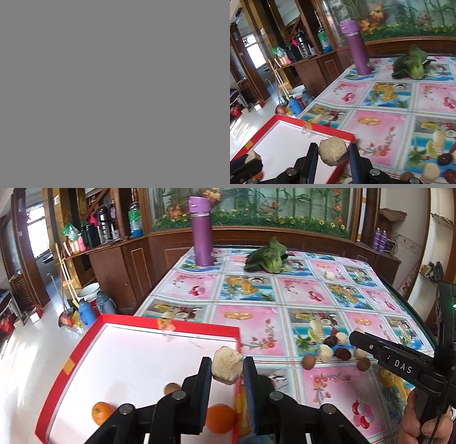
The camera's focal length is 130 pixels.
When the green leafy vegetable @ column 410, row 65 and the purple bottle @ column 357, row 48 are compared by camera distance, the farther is the purple bottle.
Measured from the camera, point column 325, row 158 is 108 mm away.
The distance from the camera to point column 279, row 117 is 351 mm.
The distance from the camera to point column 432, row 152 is 165 mm.
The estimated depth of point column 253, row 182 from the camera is 52 mm.
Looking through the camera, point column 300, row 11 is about 1335 mm away.
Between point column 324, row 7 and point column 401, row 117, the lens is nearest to point column 401, row 117.
